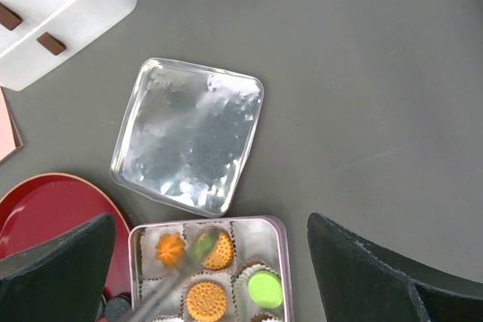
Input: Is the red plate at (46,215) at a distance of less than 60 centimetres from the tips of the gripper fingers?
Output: Yes.
